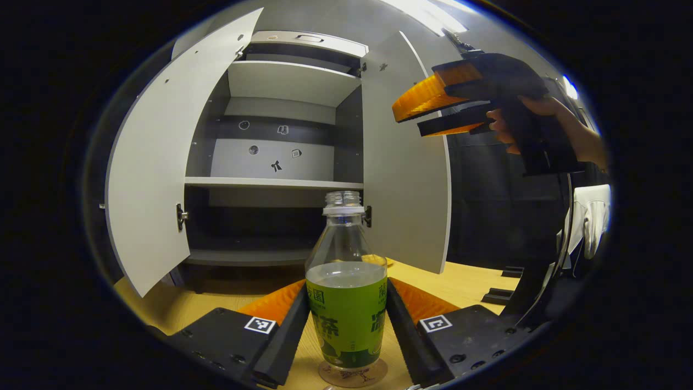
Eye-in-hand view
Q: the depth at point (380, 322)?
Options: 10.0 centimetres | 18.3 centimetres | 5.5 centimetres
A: 10.0 centimetres
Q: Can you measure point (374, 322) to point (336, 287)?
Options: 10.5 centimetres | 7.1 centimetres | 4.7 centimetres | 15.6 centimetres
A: 4.7 centimetres
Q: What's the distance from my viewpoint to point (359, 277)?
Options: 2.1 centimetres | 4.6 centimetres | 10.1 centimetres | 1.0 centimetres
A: 10.1 centimetres
